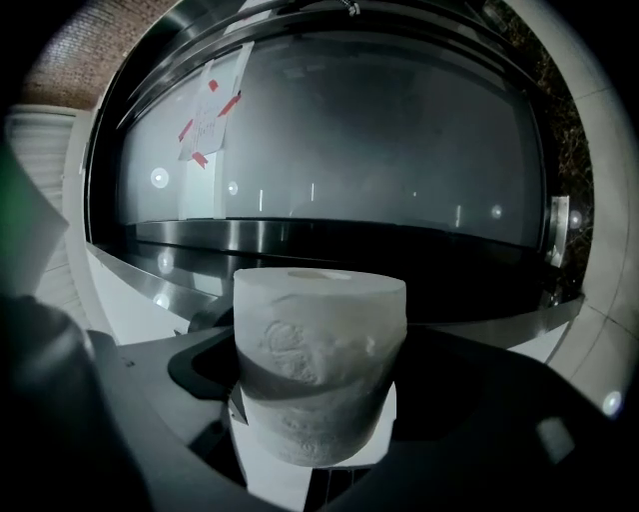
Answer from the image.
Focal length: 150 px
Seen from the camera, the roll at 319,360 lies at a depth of 5 cm.
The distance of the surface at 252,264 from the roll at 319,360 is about 40 cm.
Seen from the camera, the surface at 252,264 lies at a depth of 40 cm.
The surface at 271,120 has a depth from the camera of 32 cm.
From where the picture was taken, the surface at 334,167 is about 33 cm away.
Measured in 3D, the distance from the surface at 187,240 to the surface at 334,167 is 55 cm.
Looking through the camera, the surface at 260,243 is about 40 cm away.
